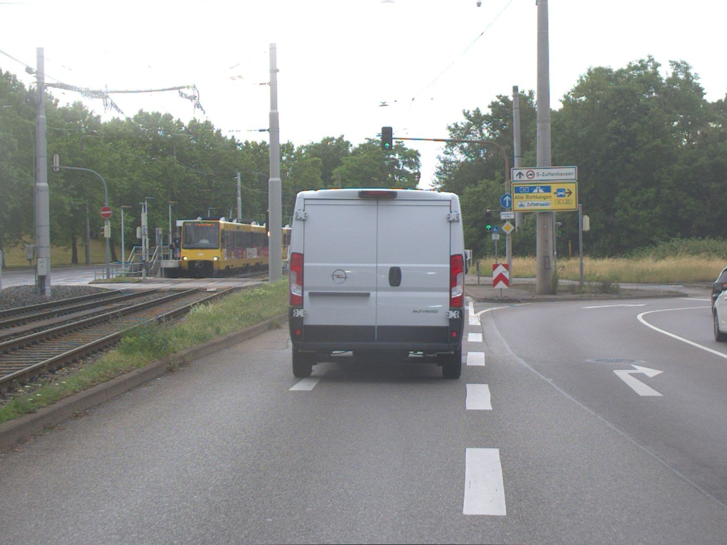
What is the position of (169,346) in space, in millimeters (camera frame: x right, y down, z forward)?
(-2429, 918, 19551)

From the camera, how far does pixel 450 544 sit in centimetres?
819

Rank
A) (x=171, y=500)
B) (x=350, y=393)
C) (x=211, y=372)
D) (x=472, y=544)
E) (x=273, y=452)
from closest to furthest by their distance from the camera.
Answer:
(x=472, y=544), (x=171, y=500), (x=273, y=452), (x=350, y=393), (x=211, y=372)

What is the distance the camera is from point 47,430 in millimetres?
12602

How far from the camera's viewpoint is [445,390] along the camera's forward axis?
17.2 meters

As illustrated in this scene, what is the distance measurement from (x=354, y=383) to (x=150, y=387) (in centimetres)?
241

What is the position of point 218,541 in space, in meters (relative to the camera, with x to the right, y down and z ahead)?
(-0.76, 1.41, 8.20)

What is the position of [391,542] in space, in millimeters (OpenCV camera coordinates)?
(149, 1420, 8228)

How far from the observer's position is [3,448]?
11.2 m

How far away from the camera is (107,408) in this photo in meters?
14.9

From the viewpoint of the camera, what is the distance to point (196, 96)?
50754 mm

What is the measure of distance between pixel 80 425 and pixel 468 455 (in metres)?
3.83

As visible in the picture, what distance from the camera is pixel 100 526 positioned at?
8.63 m

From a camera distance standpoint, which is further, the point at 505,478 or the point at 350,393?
the point at 350,393

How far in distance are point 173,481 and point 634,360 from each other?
1311cm

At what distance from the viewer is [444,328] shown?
676 inches

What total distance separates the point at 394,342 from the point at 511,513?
8059 millimetres

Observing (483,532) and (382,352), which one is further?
(382,352)

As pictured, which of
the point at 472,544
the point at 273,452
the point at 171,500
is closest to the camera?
the point at 472,544

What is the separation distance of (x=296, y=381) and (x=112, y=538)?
1014 cm

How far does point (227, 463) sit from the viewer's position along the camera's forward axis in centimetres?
1113

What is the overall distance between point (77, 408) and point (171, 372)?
15.6ft
